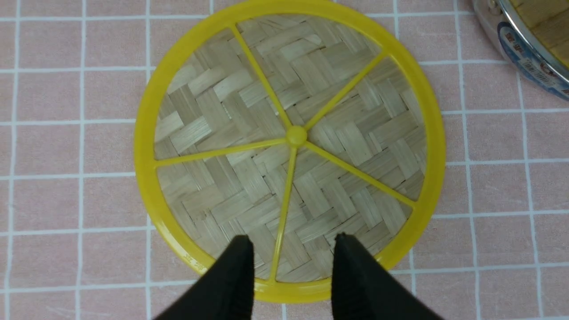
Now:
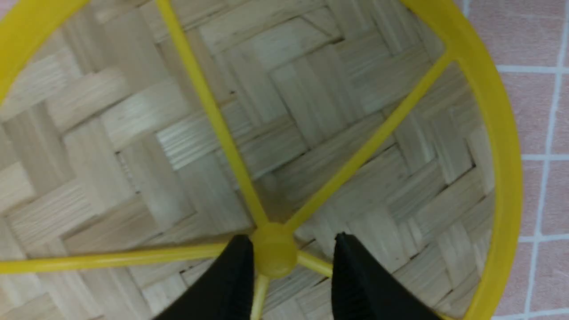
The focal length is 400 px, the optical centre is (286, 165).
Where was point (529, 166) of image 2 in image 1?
[453, 117]
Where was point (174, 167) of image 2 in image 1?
[247, 106]
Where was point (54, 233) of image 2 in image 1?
[190, 142]
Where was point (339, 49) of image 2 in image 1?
[323, 51]
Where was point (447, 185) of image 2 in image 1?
[391, 118]
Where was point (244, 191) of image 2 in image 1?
[281, 115]
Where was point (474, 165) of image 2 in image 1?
[408, 109]
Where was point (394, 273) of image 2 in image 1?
[363, 162]
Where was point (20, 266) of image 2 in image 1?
[175, 159]
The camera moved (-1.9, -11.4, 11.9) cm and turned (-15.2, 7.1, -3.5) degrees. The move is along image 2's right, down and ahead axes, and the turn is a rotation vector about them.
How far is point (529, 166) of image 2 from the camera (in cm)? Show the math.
Same point in image 1: (453, 117)
Lens distortion: small
Without the rotation = (453, 117) rotated by (15.2, -7.1, 3.5) degrees = (412, 17)
Shift in y = 17 - 166 = -149 px
Pixels from centre = 17 - 165 = -148 px
Depth = (focal length · move down - pixels from centre · move ahead) / shift = (400 · (-11.4) - (-148) · 11.9) / (-149) = (-4560 - (-1761.2)) / (-149) = -2798.8 / (-149) = 18.8 cm
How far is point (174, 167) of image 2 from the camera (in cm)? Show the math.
Same point in image 1: (247, 106)
Lens distortion: small
Without the rotation = (247, 106) rotated by (15.2, -7.1, 3.5) degrees = (198, -17)
Shift in y = -17 - 167 = -184 px
Pixels from centre = -17 - 165 = -182 px
Depth = (focal length · move down - pixels from centre · move ahead) / shift = (400 · (-11.4) - (-182) · 11.9) / (-184) = (-4560 - (-2165.8)) / (-184) = -2394.2 / (-184) = 13.0 cm
